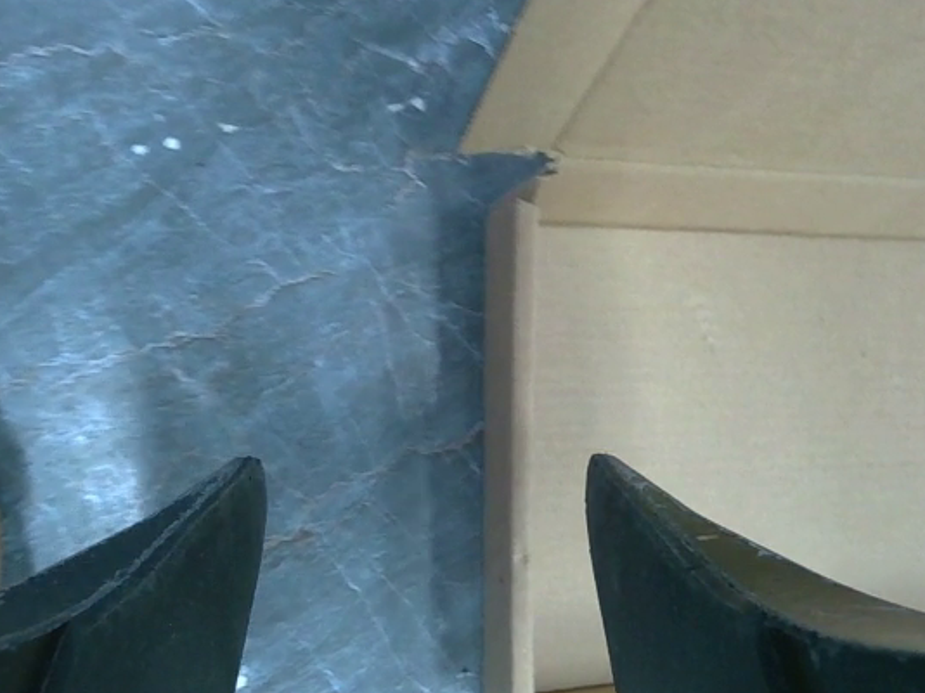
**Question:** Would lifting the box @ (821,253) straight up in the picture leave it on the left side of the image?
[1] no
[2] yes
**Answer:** [1]

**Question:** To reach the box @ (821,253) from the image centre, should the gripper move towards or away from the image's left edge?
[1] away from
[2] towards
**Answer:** [1]

